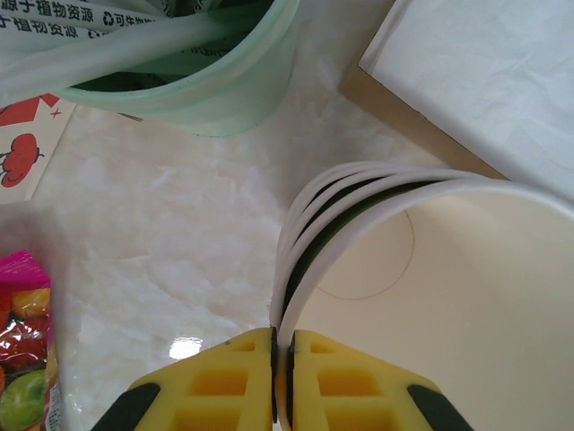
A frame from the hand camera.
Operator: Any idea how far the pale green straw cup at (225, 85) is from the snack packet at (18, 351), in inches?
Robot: Roughly 9.5 in.
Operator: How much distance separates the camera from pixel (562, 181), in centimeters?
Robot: About 21.7 cm from the camera.
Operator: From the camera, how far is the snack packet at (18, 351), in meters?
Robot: I'd say 0.232 m.
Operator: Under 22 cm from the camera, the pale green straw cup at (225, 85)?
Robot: Yep
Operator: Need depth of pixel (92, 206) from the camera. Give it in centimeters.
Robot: Depth: 25.1 cm.
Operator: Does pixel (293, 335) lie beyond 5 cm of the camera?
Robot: Yep
